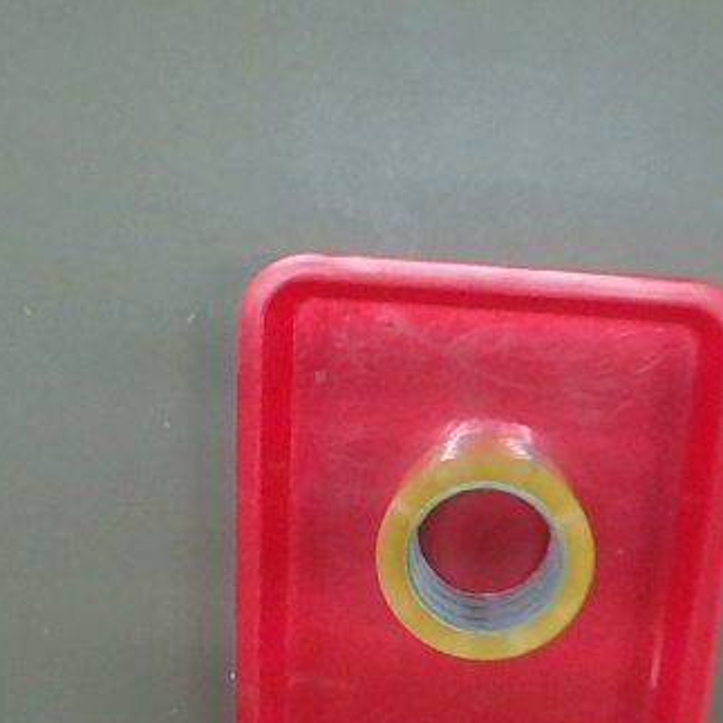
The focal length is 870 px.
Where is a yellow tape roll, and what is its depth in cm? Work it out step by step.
Location: (464, 623)
Edge pixels: (414, 468), (554, 637)
Size in pixels = √((554 − 414)² + (637 − 468)²) = 219 px
Real size ≈ 11.5 cm
Distance = focal length × real size ÷ size in pixels = 870 × 11.5 ÷ 219 = 45.7 cm
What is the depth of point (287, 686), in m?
0.52
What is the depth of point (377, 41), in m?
0.43
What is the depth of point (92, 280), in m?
0.47
